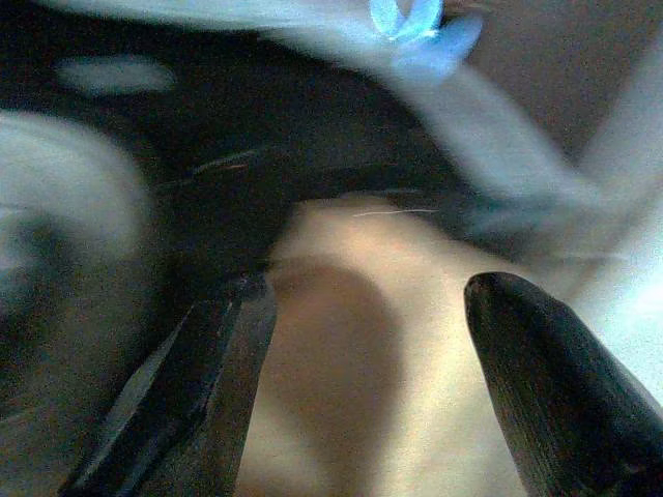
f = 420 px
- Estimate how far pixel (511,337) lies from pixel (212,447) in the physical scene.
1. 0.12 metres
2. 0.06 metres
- 2.
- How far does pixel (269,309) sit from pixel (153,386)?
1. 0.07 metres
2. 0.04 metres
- 2.
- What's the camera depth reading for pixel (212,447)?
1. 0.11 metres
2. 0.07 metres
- 2.
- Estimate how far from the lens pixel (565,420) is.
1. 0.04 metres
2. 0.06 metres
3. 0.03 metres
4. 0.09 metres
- 2.
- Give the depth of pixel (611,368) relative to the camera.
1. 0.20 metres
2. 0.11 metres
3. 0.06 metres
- 3.
